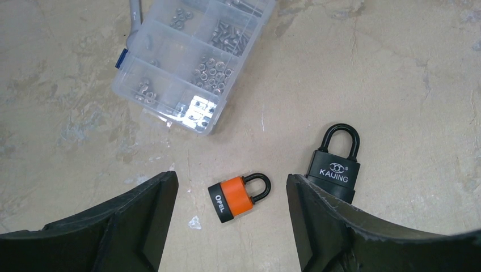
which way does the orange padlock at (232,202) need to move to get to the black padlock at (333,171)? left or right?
right

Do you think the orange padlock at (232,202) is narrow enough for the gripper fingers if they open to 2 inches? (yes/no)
yes

